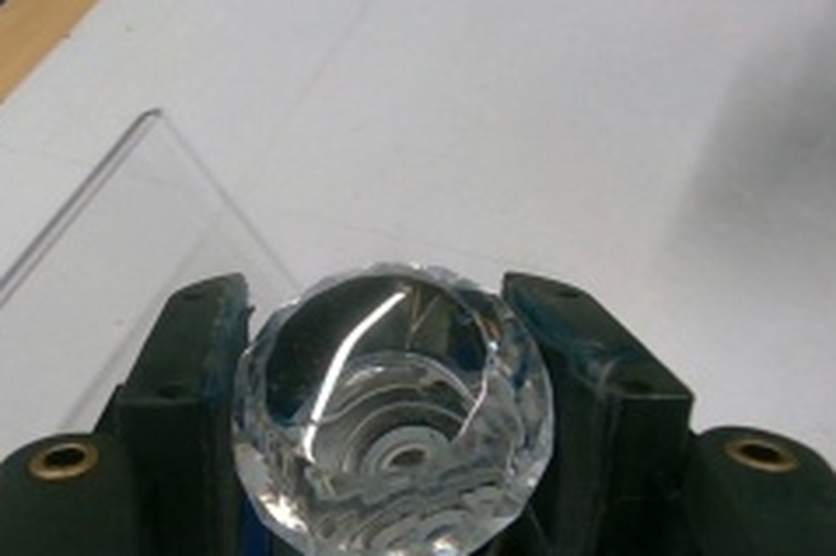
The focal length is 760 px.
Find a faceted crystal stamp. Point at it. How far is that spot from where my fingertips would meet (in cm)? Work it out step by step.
Where the fingertips would meet: at (370, 356), depth: about 10.8 cm
Faceted crystal stamp: at (393, 421), depth: about 9.1 cm
Ahead = object depth - fingertip depth = 9.1 - 10.8 = -1.7 cm
Right of the fingertips: about 0.2 cm
Down from the fingertips: about 0.9 cm
Distance = sqrt(ahead^2 + right^2 + down^2) = sqrt((-1.7)^2 + 0.2^2 + 0.9^2) = 1.9 cm
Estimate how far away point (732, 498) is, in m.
0.070
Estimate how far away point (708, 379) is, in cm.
22.5
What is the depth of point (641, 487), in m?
0.083
